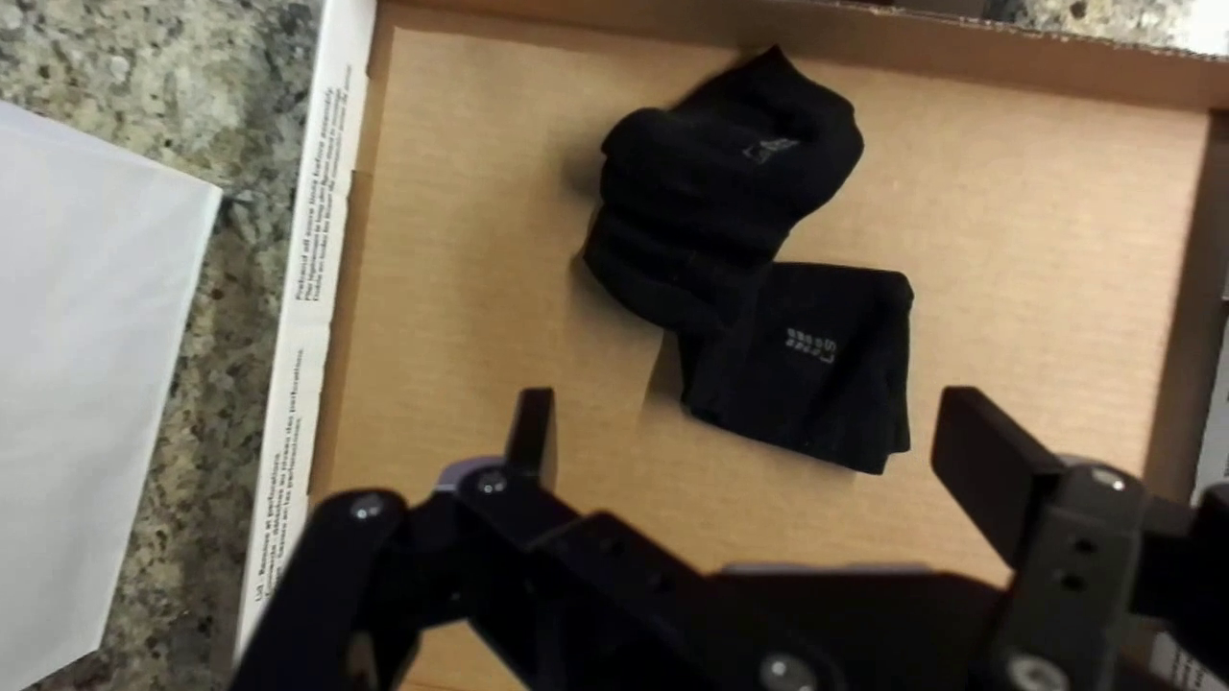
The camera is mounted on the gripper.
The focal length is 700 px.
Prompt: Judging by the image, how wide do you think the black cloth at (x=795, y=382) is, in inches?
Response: 4 in.

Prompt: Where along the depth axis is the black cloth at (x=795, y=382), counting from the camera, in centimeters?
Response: 31 cm.

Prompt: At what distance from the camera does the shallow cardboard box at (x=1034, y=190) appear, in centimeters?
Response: 31 cm.

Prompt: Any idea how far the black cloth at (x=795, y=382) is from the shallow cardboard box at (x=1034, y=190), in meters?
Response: 0.14 m.

